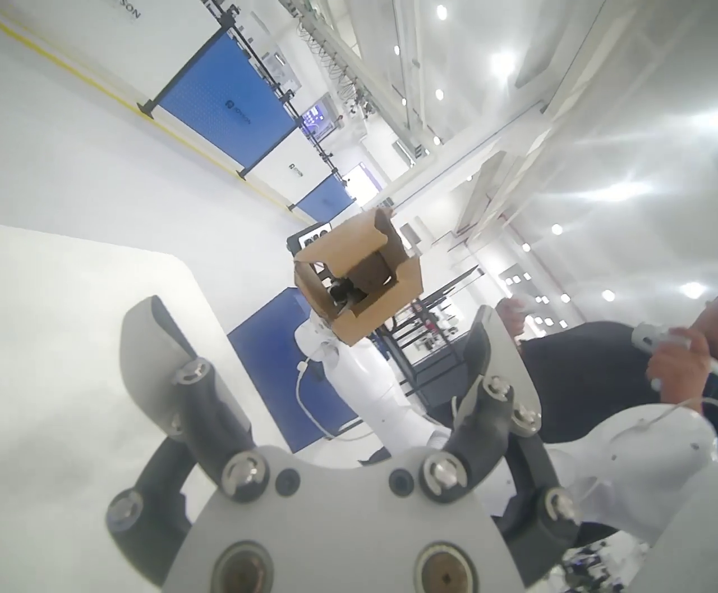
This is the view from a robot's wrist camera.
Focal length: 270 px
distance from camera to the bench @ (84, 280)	0.43 m
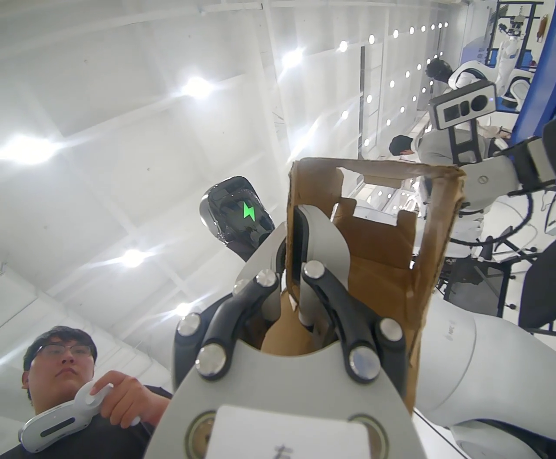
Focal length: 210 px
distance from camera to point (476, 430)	0.31 m
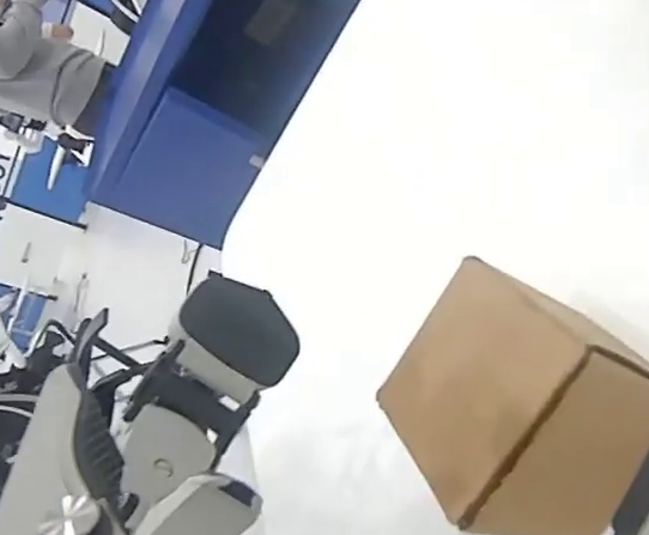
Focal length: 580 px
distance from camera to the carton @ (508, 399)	0.20 m
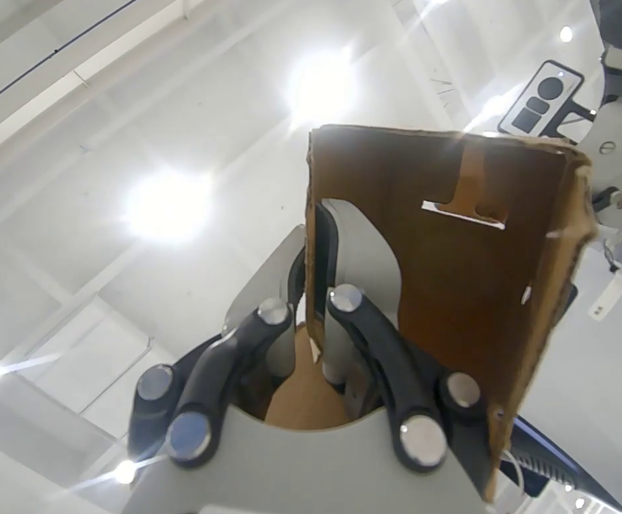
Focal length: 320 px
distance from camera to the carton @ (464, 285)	0.15 m
